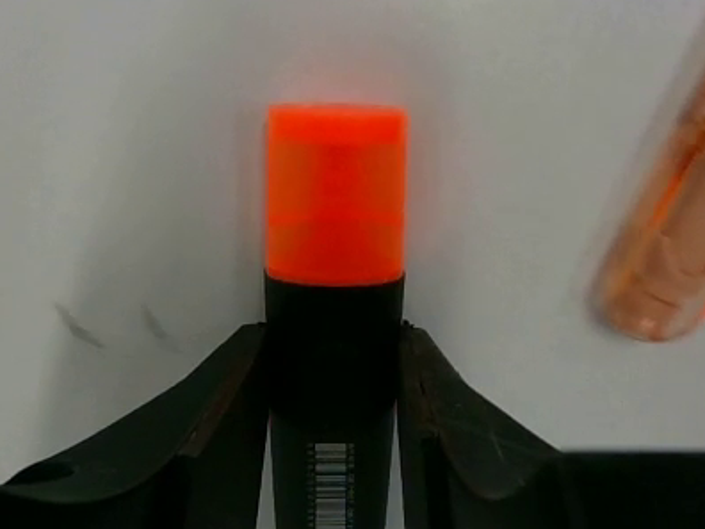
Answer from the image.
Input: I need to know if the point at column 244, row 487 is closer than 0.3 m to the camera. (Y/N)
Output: Y
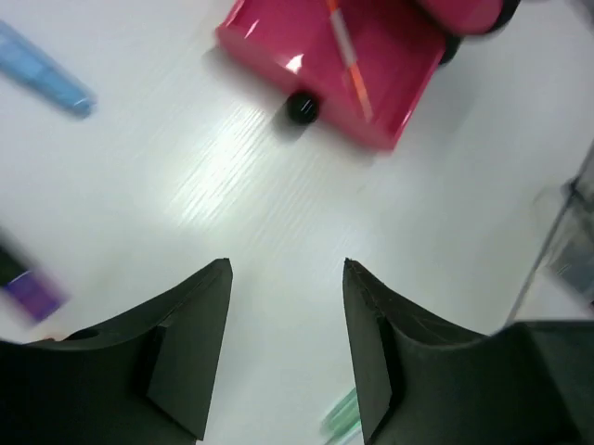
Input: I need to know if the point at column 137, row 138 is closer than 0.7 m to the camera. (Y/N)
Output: Y
